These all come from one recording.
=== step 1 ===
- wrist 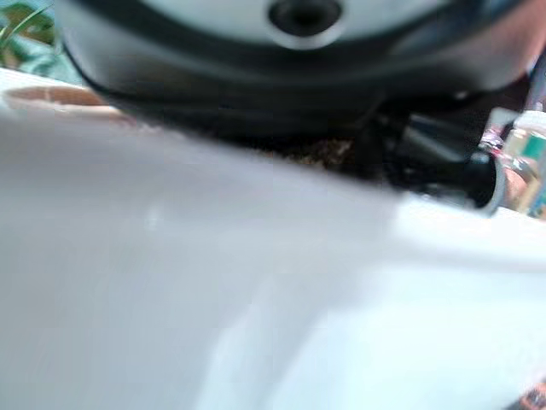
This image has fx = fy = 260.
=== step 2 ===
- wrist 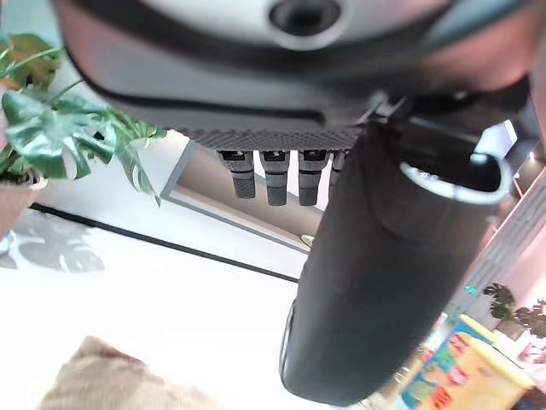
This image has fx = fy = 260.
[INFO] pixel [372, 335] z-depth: 82 mm.
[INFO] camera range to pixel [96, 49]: 48 mm.
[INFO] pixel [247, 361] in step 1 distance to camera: 78 mm.
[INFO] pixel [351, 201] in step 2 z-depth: 66 mm.
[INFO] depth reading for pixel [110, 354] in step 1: 68 mm.
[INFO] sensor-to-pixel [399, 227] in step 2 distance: 60 mm.
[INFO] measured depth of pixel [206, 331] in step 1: 75 mm.
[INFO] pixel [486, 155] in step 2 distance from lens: 63 mm.
